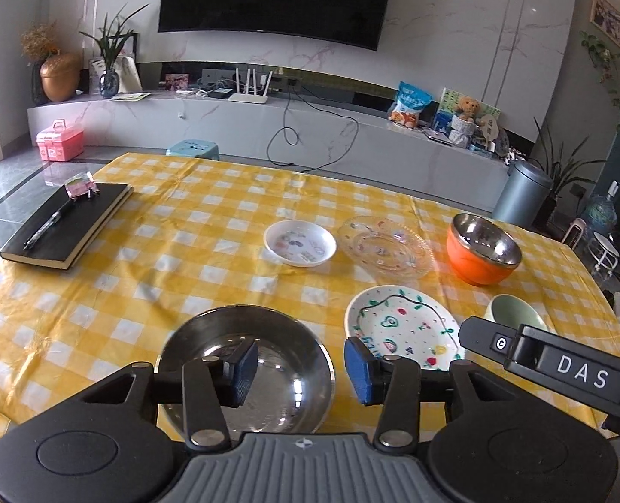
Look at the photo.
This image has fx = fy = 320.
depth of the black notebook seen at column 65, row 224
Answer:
Approximately 35.9 centimetres.
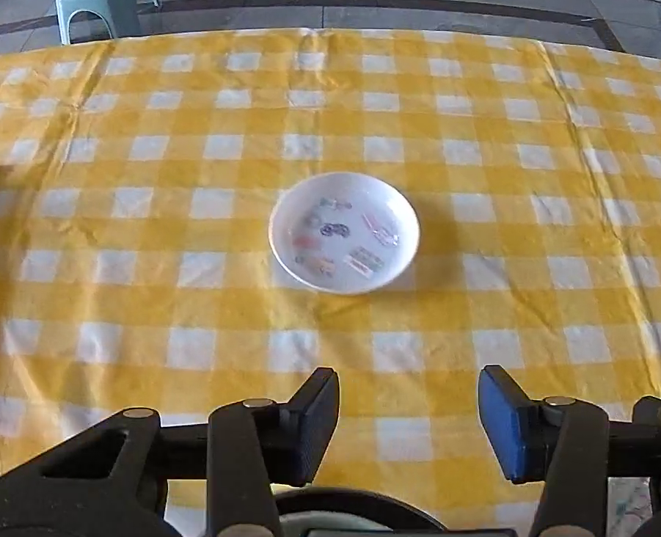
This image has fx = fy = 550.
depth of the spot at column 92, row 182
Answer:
Approximately 39.3 centimetres.
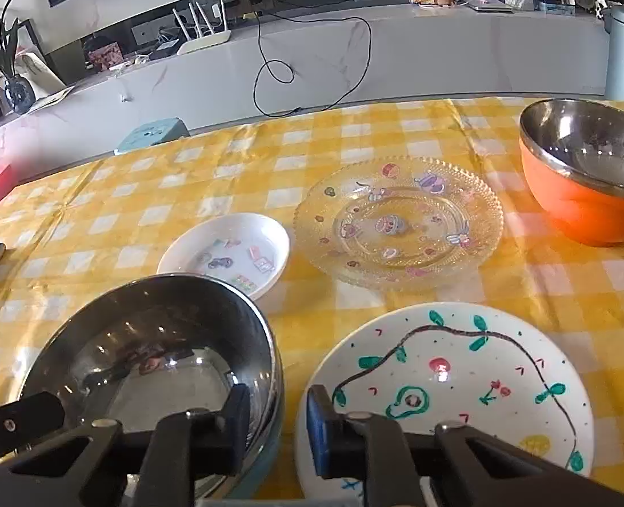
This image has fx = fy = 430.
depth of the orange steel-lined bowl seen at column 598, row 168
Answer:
Approximately 26.2 centimetres.
